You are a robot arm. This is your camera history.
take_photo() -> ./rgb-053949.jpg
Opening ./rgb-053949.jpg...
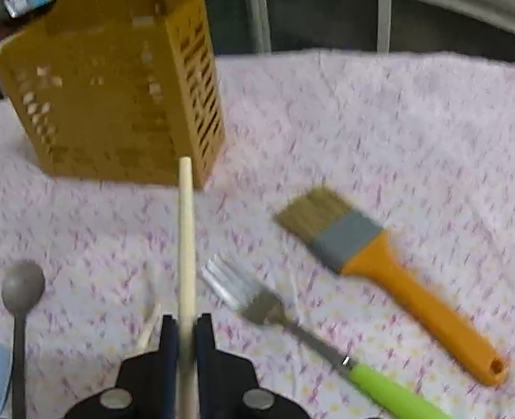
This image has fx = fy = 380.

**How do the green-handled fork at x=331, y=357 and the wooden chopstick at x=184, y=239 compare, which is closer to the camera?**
wooden chopstick

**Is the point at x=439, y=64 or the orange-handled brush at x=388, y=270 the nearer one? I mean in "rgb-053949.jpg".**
orange-handled brush at x=388, y=270

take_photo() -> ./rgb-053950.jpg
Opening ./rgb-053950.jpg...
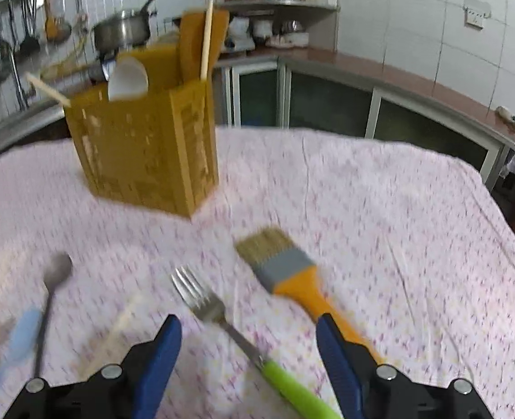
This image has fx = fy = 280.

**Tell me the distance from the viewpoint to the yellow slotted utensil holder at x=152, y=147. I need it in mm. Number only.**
236

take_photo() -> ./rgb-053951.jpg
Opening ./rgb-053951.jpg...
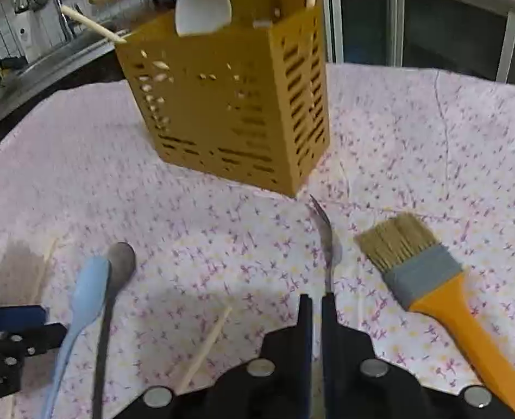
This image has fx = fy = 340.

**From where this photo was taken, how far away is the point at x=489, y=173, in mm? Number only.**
222

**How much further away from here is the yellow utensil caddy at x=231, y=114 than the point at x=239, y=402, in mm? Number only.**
161

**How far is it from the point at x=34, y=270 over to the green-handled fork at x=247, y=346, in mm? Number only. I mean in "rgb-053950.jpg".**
234

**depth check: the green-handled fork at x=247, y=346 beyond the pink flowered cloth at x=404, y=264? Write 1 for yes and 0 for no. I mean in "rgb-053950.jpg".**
0

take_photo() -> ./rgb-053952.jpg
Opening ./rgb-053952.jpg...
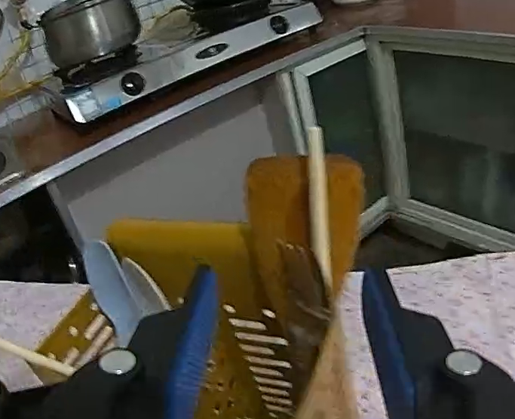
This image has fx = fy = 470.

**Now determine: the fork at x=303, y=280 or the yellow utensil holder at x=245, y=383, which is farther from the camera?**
yellow utensil holder

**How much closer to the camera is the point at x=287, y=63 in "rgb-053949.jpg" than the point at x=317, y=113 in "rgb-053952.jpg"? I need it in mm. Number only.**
789

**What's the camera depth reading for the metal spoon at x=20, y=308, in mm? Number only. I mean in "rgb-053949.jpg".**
207

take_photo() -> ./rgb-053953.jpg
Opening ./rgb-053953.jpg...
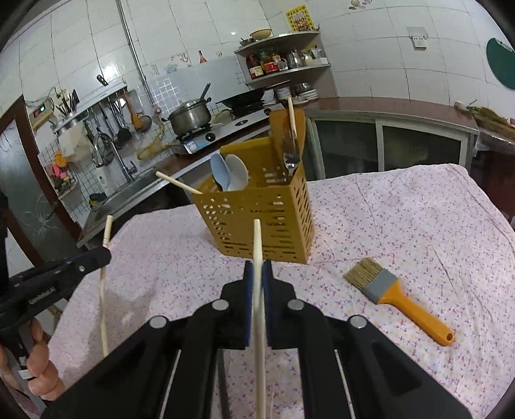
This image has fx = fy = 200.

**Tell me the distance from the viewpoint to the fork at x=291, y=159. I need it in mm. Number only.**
261

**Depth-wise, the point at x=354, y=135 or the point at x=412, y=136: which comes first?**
point at x=412, y=136

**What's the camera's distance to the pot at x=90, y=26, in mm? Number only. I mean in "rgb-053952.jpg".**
948

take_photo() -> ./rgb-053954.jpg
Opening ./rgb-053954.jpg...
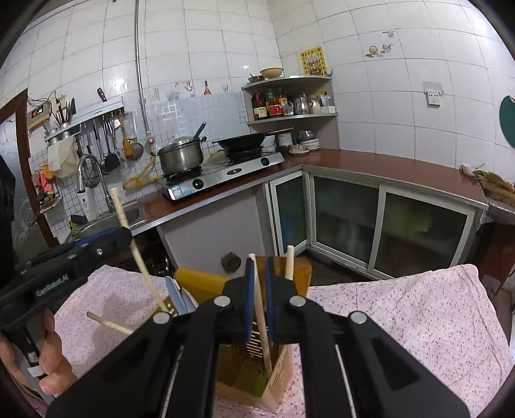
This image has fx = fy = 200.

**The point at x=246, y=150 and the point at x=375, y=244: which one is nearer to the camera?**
point at x=375, y=244

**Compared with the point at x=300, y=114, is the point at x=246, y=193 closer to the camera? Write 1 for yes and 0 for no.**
1

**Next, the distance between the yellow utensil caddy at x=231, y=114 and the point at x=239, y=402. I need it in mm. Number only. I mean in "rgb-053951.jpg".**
193

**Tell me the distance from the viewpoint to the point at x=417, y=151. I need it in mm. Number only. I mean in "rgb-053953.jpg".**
777

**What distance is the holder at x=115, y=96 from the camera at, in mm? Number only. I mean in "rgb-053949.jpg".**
234

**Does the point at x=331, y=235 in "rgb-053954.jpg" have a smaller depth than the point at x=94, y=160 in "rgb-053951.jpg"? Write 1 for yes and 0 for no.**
0

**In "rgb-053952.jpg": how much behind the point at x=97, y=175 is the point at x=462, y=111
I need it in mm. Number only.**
172

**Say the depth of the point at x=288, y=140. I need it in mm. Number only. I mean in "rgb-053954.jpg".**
1625

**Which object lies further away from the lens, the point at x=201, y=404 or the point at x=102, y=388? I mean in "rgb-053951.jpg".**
point at x=102, y=388

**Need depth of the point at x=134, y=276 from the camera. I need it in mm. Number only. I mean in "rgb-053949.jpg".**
229

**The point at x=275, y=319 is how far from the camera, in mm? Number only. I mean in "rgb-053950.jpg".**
189

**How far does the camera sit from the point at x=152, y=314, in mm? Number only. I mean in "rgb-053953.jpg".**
272

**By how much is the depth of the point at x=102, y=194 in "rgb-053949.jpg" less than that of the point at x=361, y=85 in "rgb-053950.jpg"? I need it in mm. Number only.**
687

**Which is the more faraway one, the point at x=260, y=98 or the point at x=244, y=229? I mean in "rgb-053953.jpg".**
point at x=260, y=98

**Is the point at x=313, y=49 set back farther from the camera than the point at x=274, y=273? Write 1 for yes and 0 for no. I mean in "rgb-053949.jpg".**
1

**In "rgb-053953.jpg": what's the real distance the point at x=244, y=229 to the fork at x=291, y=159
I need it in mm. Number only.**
115

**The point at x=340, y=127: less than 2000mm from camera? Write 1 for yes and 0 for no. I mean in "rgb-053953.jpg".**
1

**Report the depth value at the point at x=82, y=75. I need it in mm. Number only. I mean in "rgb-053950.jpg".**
1105

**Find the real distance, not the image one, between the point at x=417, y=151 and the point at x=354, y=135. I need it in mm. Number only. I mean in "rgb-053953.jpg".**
404

